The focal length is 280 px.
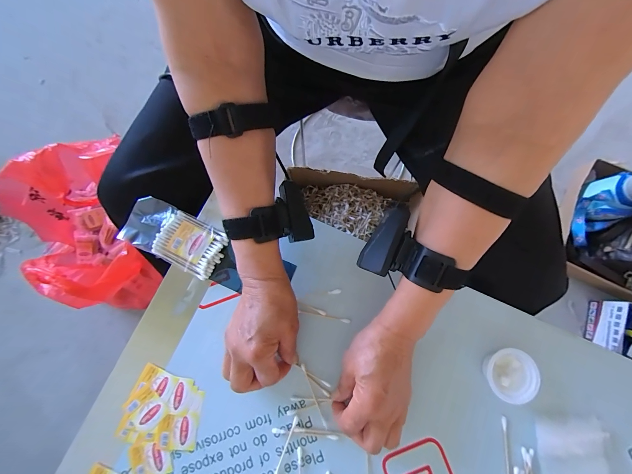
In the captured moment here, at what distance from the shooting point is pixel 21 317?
821mm

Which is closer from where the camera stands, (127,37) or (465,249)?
(465,249)

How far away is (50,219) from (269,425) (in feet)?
2.330

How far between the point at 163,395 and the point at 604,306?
3.357 feet

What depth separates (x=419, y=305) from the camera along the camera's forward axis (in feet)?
0.889

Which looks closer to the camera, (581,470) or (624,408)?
(581,470)

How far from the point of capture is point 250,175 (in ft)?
0.881

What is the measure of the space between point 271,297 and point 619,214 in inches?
36.34

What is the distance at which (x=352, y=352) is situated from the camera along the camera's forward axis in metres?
0.296

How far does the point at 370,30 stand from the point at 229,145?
0.472ft

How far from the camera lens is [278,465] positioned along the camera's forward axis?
0.312 m

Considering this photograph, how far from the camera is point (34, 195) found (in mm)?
639

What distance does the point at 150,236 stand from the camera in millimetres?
347

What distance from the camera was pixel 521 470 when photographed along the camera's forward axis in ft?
1.003

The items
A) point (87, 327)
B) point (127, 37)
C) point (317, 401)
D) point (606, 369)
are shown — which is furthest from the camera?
point (127, 37)

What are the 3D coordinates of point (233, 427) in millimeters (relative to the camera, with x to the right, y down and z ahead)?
(-94, 217, 322)

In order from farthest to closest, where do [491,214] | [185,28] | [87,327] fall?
[87,327] → [491,214] → [185,28]

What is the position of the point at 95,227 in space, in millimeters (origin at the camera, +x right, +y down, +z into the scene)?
(-580, -24, 741)

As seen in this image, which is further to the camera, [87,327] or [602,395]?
[87,327]

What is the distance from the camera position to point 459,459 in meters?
0.309

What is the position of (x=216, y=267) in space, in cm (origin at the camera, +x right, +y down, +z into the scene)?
(-12.6, 3.9, 35.4)

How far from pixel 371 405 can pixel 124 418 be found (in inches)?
11.05

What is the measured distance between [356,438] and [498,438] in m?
0.167
